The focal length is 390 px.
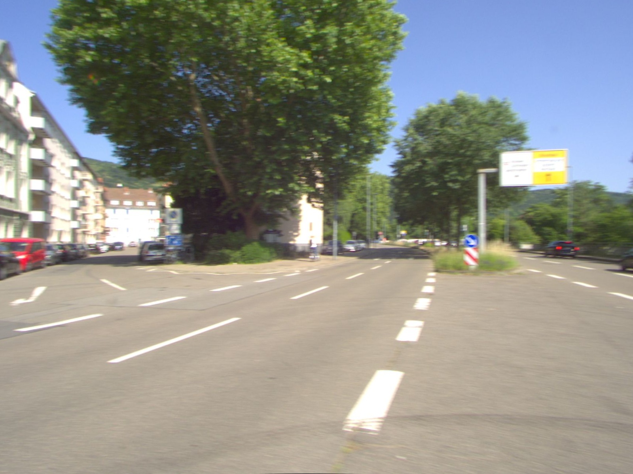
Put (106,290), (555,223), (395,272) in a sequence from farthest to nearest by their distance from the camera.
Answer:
1. (555,223)
2. (395,272)
3. (106,290)

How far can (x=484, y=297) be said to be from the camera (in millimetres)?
10425

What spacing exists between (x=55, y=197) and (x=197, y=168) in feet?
90.0

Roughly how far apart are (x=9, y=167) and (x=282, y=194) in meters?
21.9

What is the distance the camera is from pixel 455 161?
29578mm

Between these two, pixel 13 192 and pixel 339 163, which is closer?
pixel 339 163

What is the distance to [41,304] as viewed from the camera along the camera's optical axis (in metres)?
9.58

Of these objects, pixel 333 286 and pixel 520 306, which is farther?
pixel 333 286

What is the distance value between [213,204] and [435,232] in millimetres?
35754

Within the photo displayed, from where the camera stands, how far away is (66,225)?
162ft

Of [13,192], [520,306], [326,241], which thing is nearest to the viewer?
[520,306]

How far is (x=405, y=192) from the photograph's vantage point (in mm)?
33428

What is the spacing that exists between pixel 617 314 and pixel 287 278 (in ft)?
35.7

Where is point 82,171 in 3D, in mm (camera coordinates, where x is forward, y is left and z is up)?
(63188, 38557, 10411)

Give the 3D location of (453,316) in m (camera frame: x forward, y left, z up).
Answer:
(7.77, -2.73, -1.53)

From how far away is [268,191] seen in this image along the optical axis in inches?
917

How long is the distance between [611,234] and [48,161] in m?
55.9

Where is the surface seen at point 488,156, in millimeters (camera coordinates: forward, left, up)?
(28110, -12243, 5534)

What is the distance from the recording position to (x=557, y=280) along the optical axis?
50.8 feet

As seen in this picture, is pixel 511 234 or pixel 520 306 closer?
pixel 520 306

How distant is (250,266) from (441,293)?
44.0 feet

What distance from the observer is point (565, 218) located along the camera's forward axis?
5438 cm

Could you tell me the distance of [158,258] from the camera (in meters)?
25.9
